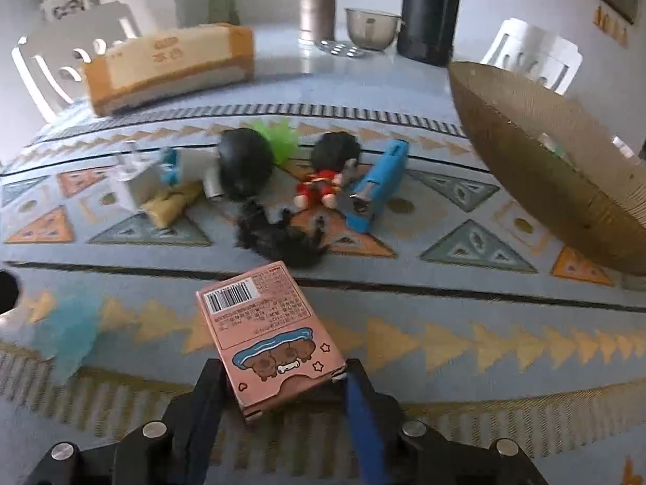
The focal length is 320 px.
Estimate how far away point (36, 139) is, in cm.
29.9
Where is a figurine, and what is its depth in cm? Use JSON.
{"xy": [277, 241], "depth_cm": 14.9}
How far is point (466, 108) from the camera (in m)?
0.159
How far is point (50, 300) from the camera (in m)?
0.152
